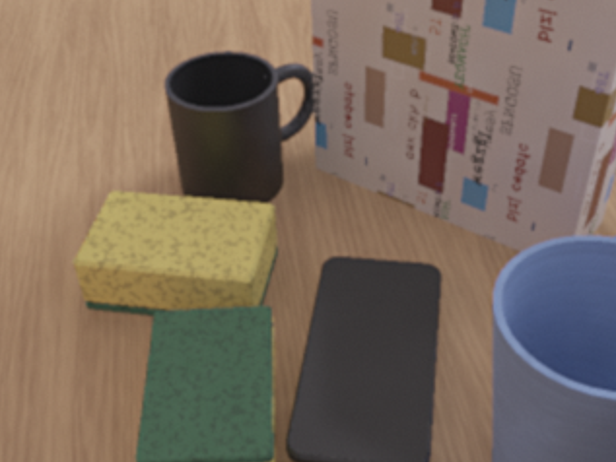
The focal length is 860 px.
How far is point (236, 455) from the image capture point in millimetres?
372

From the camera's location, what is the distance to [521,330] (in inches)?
14.37

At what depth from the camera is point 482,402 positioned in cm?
42.3

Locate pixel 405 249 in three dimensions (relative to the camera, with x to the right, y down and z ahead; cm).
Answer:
(5.8, 1.1, 51.1)

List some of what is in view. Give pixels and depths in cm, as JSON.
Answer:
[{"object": "cup", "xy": [601, 342], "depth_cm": 37.4}, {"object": "phone", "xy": [368, 369], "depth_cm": 43.1}]

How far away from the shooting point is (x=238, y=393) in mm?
399

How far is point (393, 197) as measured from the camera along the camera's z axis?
21.45 inches

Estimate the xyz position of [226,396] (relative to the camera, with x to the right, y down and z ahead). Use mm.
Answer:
(-38, 78, 397)

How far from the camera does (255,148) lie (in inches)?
20.33

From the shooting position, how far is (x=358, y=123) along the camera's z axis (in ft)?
1.732

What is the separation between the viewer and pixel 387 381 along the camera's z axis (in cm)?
42.5

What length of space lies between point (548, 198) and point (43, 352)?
286mm
